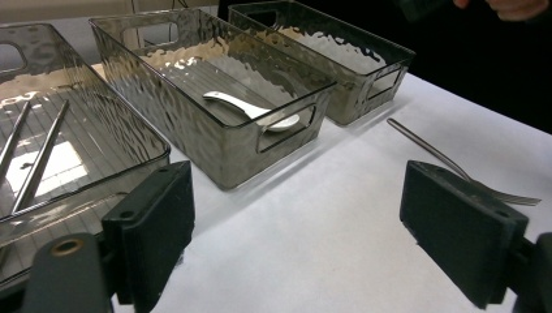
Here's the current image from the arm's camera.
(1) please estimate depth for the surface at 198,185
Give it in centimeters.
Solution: 26.8 centimeters
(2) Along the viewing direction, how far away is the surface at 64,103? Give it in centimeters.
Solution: 32.3 centimeters
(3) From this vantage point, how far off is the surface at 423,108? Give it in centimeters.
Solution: 45.5 centimeters
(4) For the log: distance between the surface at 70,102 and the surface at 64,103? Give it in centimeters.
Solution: 0.6 centimeters
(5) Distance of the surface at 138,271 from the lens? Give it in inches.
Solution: 2.5 inches
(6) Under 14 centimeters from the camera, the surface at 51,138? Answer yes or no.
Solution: no
